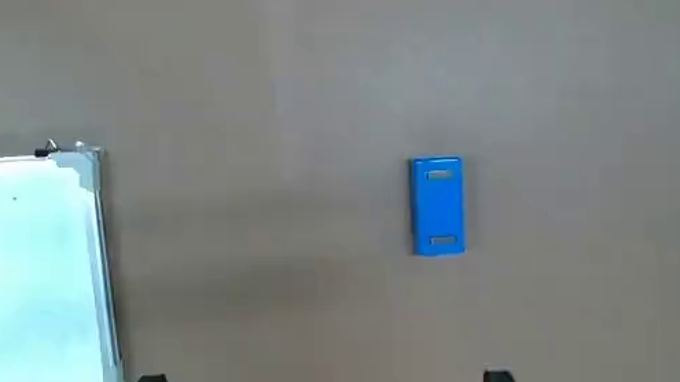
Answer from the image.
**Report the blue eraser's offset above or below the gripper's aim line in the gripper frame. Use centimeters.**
up: 1.9

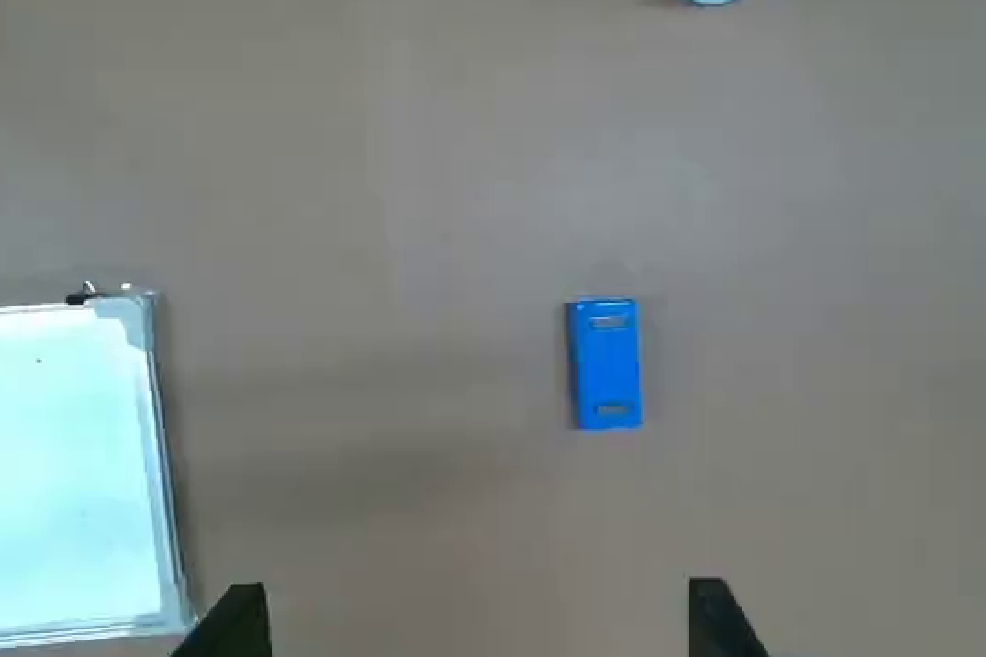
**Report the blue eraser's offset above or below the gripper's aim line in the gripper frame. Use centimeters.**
up: 1.4

